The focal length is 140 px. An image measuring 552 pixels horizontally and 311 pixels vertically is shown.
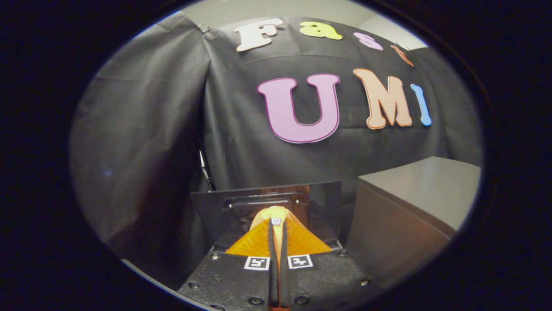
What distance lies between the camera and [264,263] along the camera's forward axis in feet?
0.19

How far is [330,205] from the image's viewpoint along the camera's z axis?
0.28m

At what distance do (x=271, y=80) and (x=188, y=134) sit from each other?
370 millimetres

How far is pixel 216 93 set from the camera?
1.486 feet

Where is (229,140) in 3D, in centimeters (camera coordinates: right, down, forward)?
(-18.7, -8.9, 49.2)

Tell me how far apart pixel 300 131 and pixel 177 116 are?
0.41m

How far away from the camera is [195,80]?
1.135 feet

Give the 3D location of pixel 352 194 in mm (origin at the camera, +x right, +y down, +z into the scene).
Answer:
(305, 157, 521)

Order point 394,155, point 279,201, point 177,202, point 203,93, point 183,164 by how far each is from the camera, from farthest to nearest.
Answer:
point 394,155, point 203,93, point 183,164, point 177,202, point 279,201

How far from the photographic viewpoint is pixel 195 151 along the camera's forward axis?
416 mm

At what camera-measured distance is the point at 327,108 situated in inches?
17.77

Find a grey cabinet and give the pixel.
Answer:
(414, 207)

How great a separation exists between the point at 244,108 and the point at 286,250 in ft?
1.78

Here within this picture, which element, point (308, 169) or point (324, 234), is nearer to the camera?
point (324, 234)

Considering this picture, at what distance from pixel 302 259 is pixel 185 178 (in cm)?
42.5

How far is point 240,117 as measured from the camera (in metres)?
0.51

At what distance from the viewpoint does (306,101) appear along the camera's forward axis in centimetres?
46.3

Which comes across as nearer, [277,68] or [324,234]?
[324,234]
